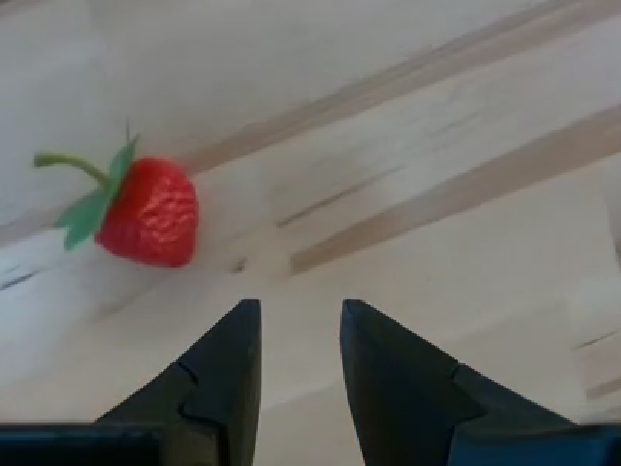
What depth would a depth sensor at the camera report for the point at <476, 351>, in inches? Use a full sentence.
The point at <476, 351> appears at a camera distance of 7.5 inches.
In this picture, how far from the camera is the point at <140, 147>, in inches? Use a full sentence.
Relative to the camera, the point at <140, 147> sits at a depth of 6.1 inches.
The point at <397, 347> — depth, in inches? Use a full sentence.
The estimated depth of the point at <397, 347> from the camera is 3.3 inches.
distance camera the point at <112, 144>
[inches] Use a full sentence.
Measured from the camera, the point at <112, 144> is 6.1 inches away.
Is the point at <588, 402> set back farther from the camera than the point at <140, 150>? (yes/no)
Yes.
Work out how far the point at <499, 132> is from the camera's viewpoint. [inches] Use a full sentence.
As far as I can tell, the point at <499, 132> is 6.9 inches from the camera.
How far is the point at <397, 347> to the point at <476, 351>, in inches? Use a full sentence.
The direct distance between the point at <397, 347> and the point at <476, 351> works out to 4.7 inches.
